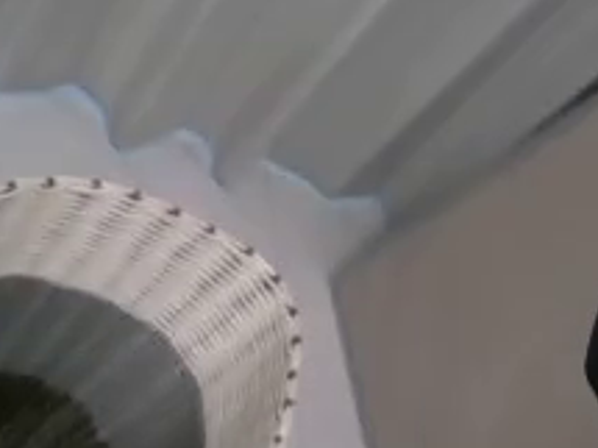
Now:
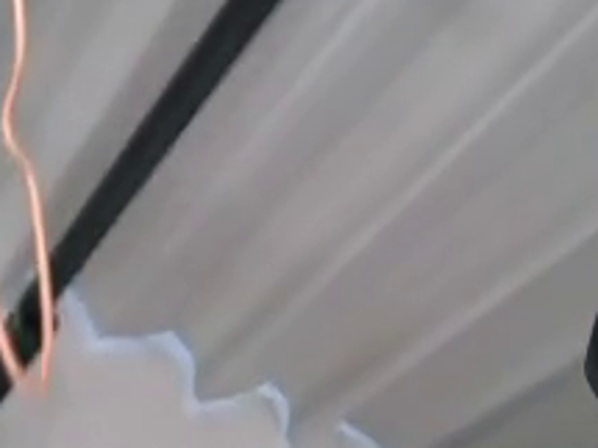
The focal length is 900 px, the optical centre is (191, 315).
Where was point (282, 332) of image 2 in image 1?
[194, 53]
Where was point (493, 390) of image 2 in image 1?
[418, 91]
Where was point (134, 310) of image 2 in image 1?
[27, 53]
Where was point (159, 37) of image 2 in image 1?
out of view
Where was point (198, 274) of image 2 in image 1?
out of view
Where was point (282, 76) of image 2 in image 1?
out of view
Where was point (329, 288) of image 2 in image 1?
out of view
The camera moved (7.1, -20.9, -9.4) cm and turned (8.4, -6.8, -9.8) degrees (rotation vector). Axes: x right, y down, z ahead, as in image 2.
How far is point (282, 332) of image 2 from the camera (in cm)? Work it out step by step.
In image 1: (194, 53)
Lens distortion: small
Without the rotation = (194, 53) rotated by (-8.4, 6.8, 9.8) degrees = (332, 202)
Shift in y = 202 - 332 = -130 px
Pixels from centre = 202 - 315 = -113 px
Depth = (focal length · move down - pixels from centre · move ahead) / shift = (900 · (-20.9) - (-113) · (-9.4)) / (-130) = (-18810 - 1062.2) / (-130) = -19872.2 / (-130) = 152.9 cm
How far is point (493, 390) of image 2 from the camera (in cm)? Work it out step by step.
In image 1: (418, 91)
Lens distortion: small
Without the rotation = (418, 91) rotated by (-8.4, 6.8, 9.8) degrees = (554, 272)
Shift in y = 272 - 390 = -118 px
Pixels from centre = 272 - 315 = -43 px
Depth = (focal length · move down - pixels from centre · move ahead) / shift = (900 · (-20.9) - (-43) · (-9.4)) / (-118) = (-18810 - 404.2) / (-118) = -19214.2 / (-118) = 162.8 cm
